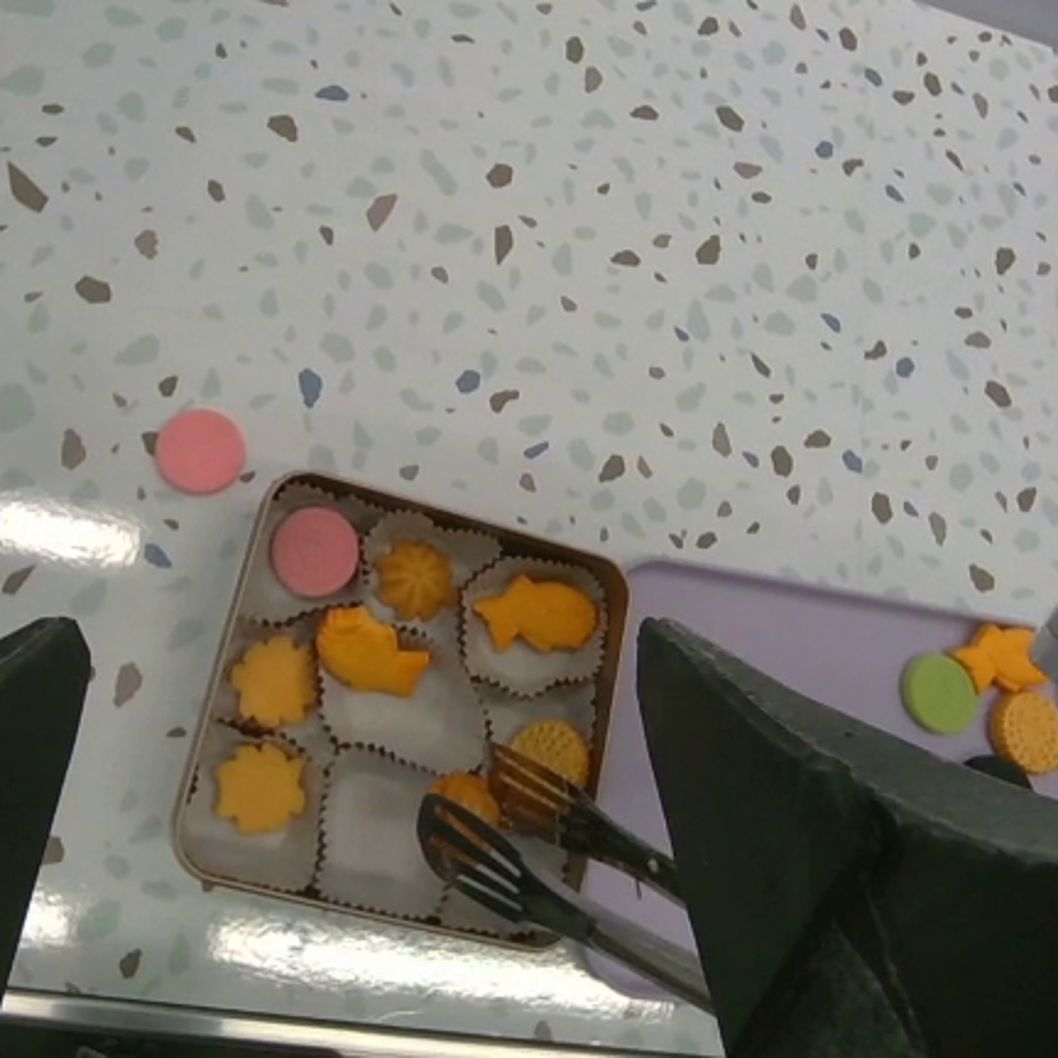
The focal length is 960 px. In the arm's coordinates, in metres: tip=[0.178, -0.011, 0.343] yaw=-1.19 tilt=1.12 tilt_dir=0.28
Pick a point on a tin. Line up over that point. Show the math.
Tin: at (216, 704)
Going straight down, the gripper lands at: (241, 704)
Gap right in the picture ~ -0.011 m
Gap up in the picture ~ 0.000 m
Picture right, in the arm's axes = (cos(yaw), sin(yaw)) = (cos(-1.19), sin(-1.19)) = (0.372, -0.928)
Picture up, in the arm's axes = (-sin(yaw), cos(yaw)) = (0.928, 0.372)
Move = gap right * picture right + gap up * picture up = -0.011 * (0.372, -0.928) + 0.000 * (0.928, 0.372) = (-0.004, 0.010) m
Goal = tip + move = (0.178, -0.011) + (-0.004, 0.010) = (0.174, -0.001) m
Distance to move = sqrt((-0.004)**2 + 0.010**2) = 0.011 m
Lined up to begin with (within 0.02 m)? 0.011 < 0.02, so yes
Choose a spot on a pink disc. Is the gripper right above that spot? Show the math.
Pink disc: at (199, 446)
Going straight down, the gripper lands at: (241, 704)
Gap right in the picture ~ -0.026 m
Gap up in the picture ~ 0.128 m
Picture right, in the arm's axes = (cos(yaw), sin(yaw)) = (cos(-1.19), sin(-1.19)) = (0.372, -0.928)
Picture up, in the arm's axes = (-sin(yaw), cos(yaw)) = (0.928, 0.372)
Move = gap right * picture right + gap up * picture up = -0.026 * (0.372, -0.928) + 0.128 * (0.928, 0.372) = (0.109, 0.072) m
Goal = tip + move = (0.178, -0.011) + (0.109, 0.072) = (0.287, 0.061) m
Distance to move = sqrt(0.109**2 + 0.072**2) = 0.131 m
Lined up (within 0.02 m)? 0.131 >= 0.02, so no
